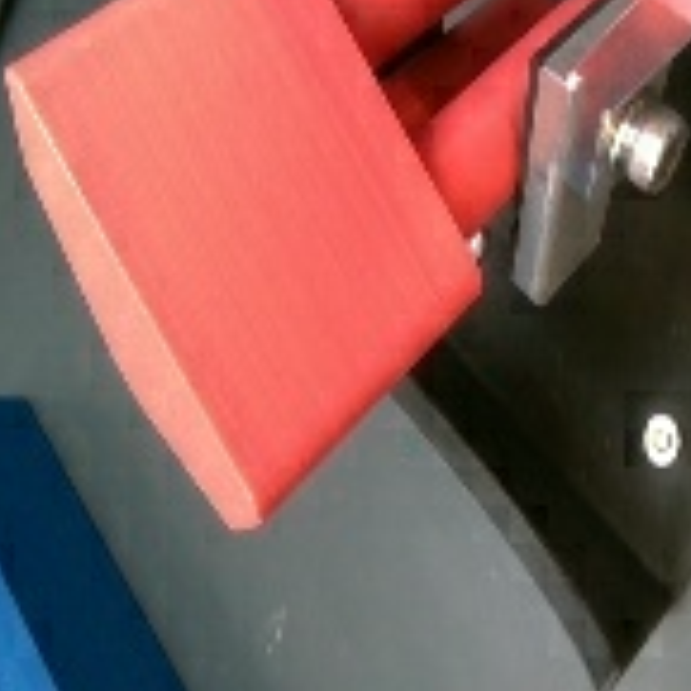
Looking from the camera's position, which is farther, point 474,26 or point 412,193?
point 474,26

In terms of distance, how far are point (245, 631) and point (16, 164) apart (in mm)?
216

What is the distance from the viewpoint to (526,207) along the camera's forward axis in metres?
0.130

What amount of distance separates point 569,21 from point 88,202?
0.079 m

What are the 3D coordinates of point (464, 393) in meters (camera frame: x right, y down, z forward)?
(0.035, 0.010, 0.215)

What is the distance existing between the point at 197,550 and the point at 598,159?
22.7 centimetres

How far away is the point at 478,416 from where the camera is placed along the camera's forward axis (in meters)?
0.207

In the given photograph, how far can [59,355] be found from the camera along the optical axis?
0.359m

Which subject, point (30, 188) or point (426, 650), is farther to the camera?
point (30, 188)

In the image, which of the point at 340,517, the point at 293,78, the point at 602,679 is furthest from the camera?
the point at 340,517

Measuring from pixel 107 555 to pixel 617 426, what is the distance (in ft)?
0.728

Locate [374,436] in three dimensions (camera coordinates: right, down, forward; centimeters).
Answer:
(1.1, 2.4, 26.5)

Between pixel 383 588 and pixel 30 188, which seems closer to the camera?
pixel 383 588

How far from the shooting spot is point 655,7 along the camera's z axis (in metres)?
0.116

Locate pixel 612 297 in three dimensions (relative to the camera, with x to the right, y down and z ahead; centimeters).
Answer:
(7.9, -1.1, 21.4)

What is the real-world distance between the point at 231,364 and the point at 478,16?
9.5 centimetres

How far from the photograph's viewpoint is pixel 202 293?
102mm

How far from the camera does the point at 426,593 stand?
0.820 feet

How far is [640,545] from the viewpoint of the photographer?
0.205 meters

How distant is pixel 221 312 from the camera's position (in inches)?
4.04

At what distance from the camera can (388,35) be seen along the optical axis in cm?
13.0

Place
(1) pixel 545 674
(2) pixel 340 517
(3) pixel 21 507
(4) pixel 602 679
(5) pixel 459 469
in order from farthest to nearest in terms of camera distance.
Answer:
(3) pixel 21 507, (2) pixel 340 517, (1) pixel 545 674, (5) pixel 459 469, (4) pixel 602 679

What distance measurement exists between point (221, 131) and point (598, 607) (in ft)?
0.368
